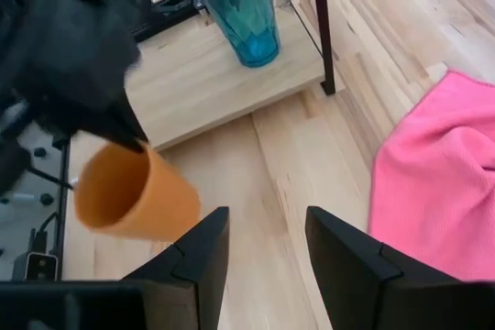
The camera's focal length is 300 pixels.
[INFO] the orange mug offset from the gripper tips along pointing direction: 17.5 cm
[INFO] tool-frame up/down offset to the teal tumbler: 9.9 cm up
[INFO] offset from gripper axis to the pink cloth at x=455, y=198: 19.2 cm right, then 7.1 cm down
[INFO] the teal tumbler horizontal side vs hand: left
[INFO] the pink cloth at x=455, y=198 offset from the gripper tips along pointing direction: 15.8 cm
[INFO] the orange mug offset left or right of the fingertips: 13.9 cm left
